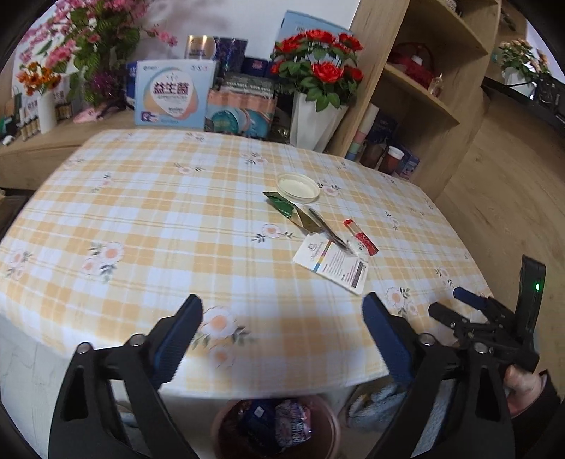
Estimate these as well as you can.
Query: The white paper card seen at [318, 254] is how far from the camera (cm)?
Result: 31 cm, roughly.
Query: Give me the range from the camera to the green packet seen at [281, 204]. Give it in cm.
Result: It's roughly 36 cm from the lens.
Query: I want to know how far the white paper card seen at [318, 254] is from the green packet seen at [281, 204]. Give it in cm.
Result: My estimate is 10 cm.
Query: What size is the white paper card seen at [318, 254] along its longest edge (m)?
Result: About 0.11 m, I think.
